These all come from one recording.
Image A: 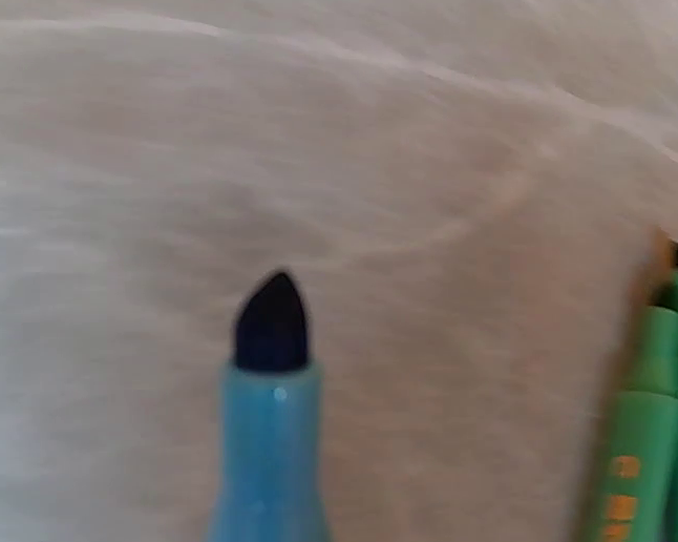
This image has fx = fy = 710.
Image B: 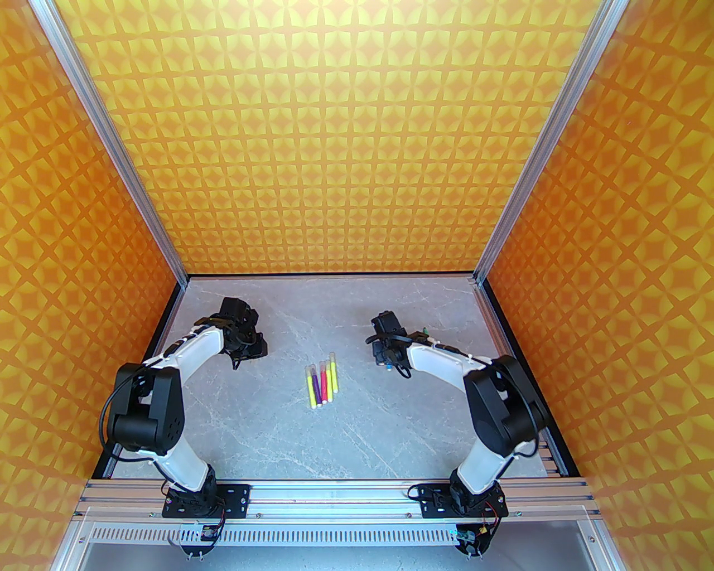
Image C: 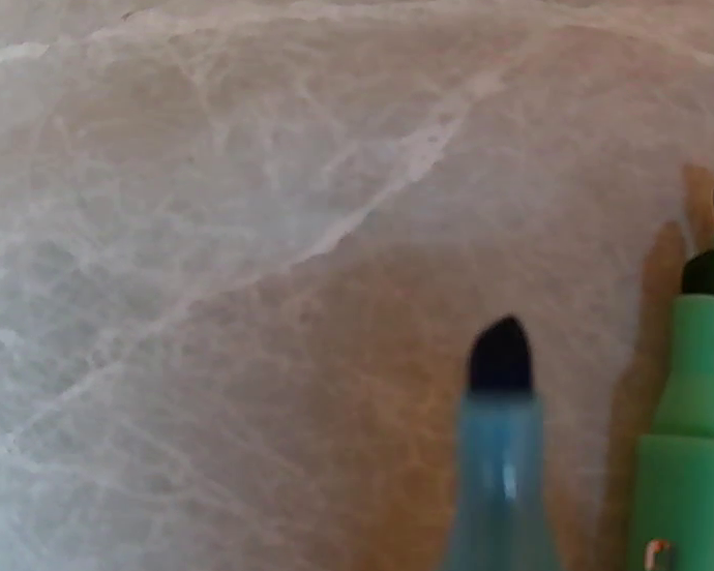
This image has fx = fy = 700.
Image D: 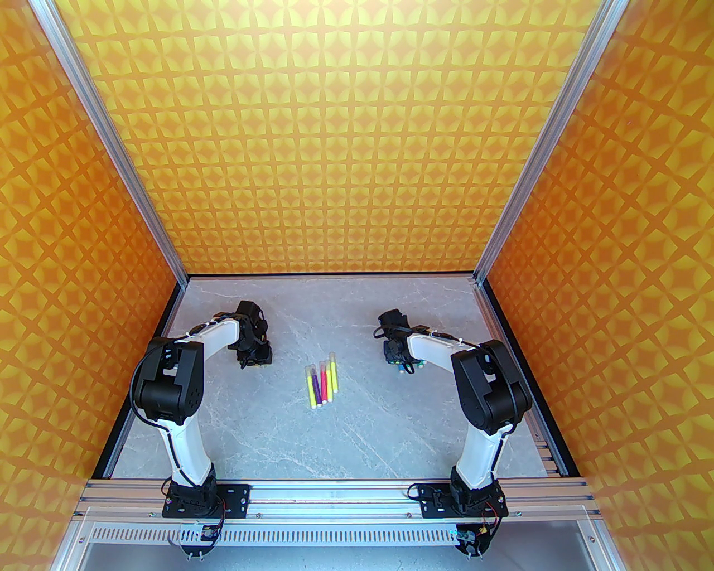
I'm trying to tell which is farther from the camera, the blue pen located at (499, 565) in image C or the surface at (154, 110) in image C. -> the surface at (154, 110) in image C
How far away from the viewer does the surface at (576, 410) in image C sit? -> 92 mm
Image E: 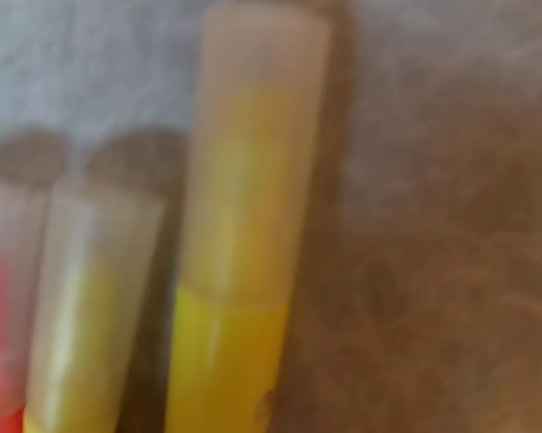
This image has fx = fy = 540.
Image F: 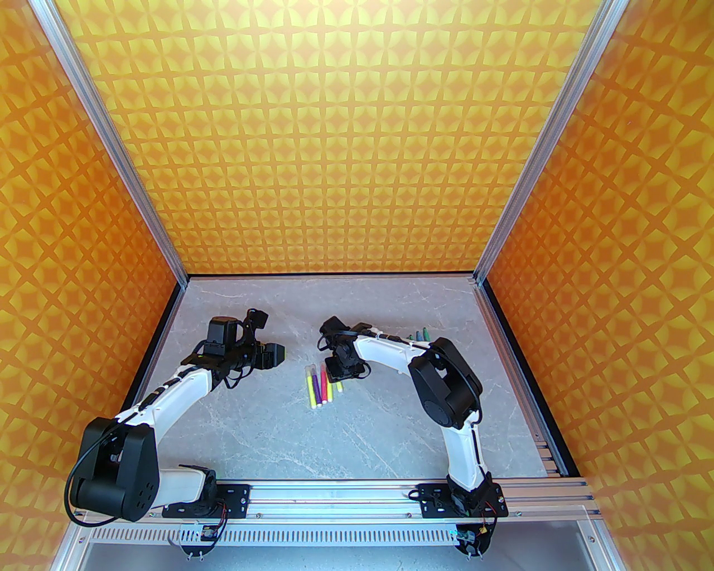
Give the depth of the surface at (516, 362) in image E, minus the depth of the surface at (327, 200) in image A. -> -67 mm
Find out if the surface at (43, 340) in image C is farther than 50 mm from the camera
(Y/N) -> Y
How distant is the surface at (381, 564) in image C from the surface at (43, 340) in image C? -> 60 mm
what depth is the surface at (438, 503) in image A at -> 134 mm
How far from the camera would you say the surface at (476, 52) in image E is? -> 69 mm
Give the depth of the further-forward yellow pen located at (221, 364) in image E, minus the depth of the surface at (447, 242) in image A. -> -80 mm
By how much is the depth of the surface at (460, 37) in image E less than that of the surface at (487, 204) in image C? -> 29 mm
